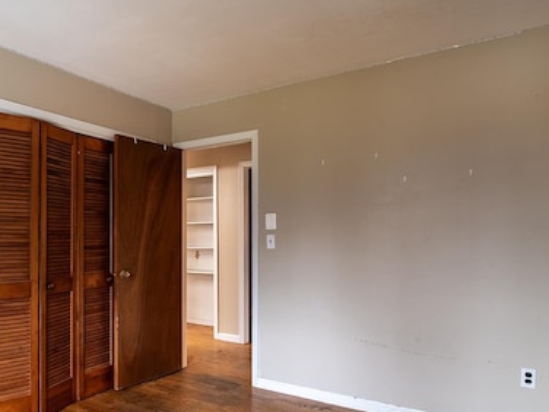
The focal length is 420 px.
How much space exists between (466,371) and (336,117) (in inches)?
75.5

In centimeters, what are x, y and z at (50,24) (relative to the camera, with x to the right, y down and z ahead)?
(-129, -105, 227)

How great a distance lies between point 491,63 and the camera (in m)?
2.89

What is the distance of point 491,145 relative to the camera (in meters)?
2.85

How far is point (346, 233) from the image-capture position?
10.5 ft

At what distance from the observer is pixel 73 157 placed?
288cm

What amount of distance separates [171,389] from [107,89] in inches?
98.4

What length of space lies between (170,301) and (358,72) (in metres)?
2.41

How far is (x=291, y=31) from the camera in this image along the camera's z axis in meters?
2.62

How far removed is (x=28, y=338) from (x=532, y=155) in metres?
3.28

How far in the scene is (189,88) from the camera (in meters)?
3.44

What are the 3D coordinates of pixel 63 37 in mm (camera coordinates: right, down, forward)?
(-1298, -1036, 2429)

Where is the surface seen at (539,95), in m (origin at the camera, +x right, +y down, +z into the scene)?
(1.49, -0.62, 2.78)

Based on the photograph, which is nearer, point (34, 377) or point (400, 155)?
point (34, 377)

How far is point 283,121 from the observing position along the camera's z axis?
348 cm

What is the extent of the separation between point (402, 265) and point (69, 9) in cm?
259

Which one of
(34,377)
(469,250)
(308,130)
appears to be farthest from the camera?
(308,130)

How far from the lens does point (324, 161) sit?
331 cm

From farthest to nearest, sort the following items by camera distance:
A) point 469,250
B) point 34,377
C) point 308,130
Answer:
point 308,130, point 469,250, point 34,377

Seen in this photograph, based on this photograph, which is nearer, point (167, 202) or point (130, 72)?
point (130, 72)

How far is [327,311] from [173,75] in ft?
7.01

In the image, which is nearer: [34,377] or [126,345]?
[34,377]

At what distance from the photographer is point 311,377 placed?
3.23 meters
